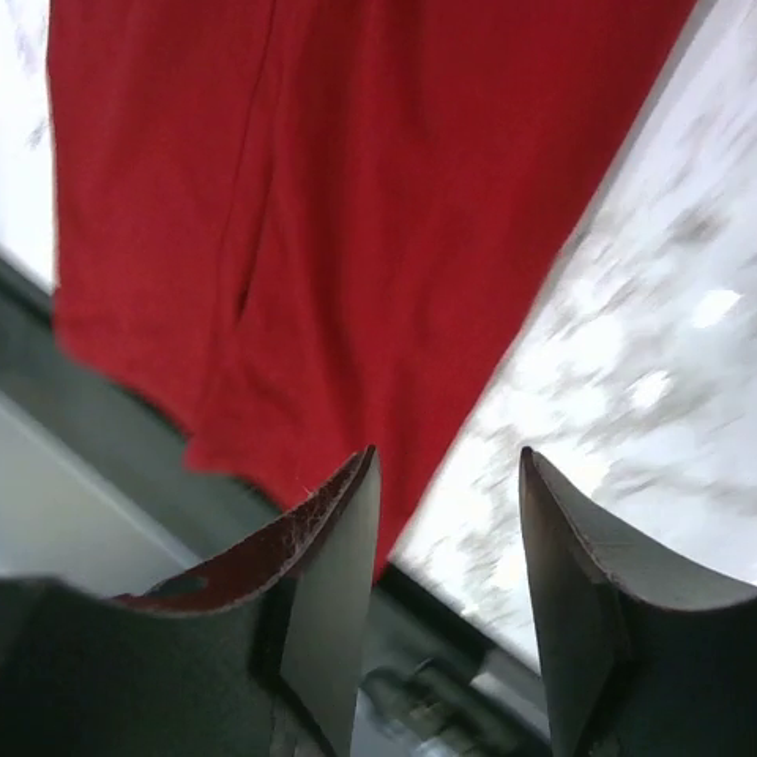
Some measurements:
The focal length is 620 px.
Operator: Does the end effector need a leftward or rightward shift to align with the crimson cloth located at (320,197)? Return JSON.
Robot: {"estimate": "left"}
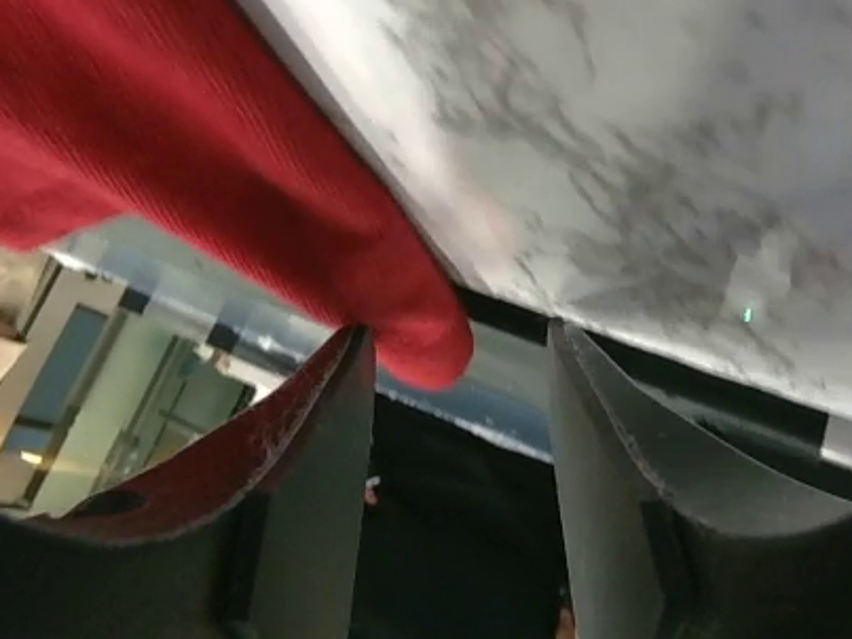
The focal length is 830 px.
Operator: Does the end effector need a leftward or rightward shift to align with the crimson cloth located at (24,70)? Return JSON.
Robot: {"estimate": "left"}
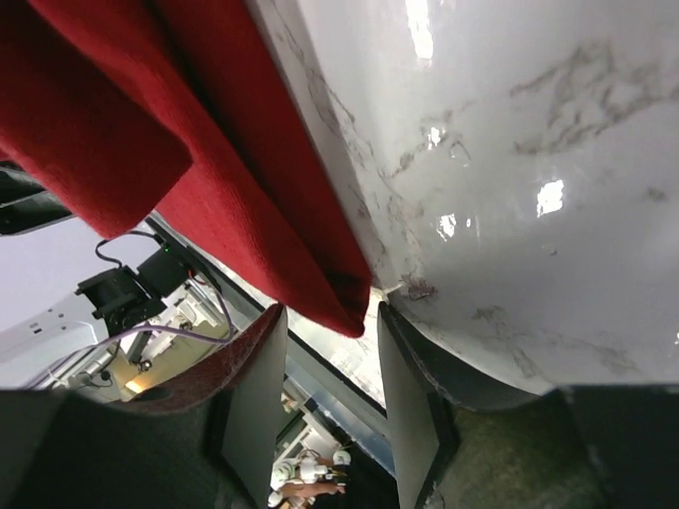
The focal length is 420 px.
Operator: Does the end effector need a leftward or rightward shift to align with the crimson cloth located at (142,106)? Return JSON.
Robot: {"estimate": "left"}
